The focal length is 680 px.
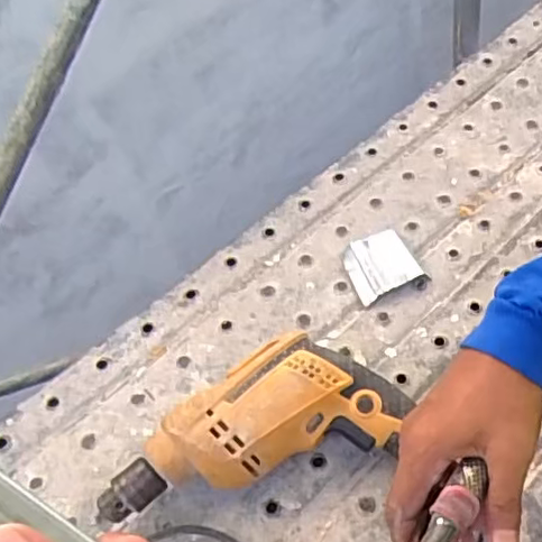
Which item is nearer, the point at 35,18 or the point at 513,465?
the point at 513,465

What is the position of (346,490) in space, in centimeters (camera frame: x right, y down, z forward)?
(6.1, 17.6, 52.8)

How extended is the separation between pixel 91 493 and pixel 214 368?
14.1cm

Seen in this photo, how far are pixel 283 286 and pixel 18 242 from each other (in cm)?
37.3

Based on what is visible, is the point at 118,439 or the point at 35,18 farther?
the point at 35,18

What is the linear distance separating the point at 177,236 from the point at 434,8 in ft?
1.97

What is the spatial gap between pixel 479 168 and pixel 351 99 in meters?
0.49

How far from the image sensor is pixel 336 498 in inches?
20.70

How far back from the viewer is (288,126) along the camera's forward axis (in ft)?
3.61

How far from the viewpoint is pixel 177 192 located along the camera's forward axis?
1013 mm

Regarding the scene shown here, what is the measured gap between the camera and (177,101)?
937mm

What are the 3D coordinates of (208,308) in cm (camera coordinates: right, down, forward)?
(-5.5, 3.7, 66.7)

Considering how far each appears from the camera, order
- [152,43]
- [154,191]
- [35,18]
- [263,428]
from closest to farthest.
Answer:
1. [263,428]
2. [35,18]
3. [152,43]
4. [154,191]

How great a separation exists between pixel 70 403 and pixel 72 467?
0.06m

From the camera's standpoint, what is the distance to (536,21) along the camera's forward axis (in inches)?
33.27

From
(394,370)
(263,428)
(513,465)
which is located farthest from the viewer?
(394,370)

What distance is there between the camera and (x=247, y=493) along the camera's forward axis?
0.54 metres

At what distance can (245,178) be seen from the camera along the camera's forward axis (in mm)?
1088

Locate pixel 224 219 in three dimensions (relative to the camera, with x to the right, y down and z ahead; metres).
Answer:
(-0.063, -0.075, 1.093)

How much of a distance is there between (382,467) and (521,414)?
209mm

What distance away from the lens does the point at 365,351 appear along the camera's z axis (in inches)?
23.70

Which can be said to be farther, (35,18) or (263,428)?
(35,18)

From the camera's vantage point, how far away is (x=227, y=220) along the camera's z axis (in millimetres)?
1095
